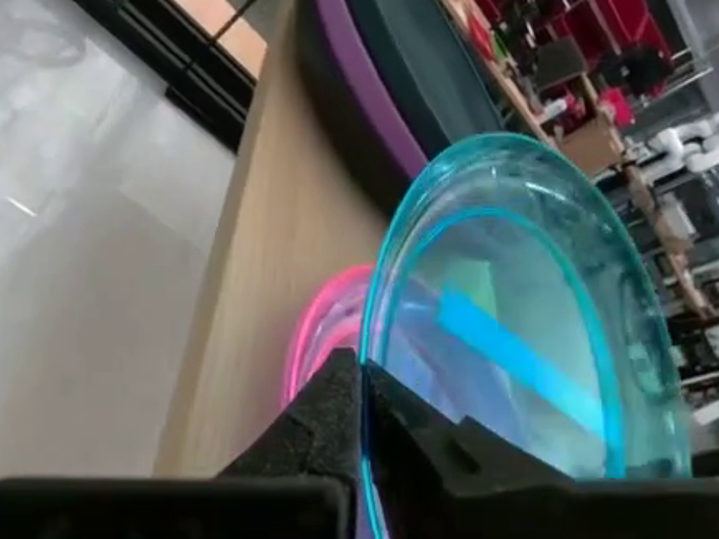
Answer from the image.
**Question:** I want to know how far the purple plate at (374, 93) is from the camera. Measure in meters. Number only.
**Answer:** 0.210

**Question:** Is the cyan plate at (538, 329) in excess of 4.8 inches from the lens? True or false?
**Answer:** True

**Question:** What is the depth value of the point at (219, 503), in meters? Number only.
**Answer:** 0.035

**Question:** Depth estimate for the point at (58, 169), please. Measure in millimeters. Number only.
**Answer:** 287

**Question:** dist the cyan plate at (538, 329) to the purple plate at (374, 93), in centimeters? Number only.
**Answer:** 10.6

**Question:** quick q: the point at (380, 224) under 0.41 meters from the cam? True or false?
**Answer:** True

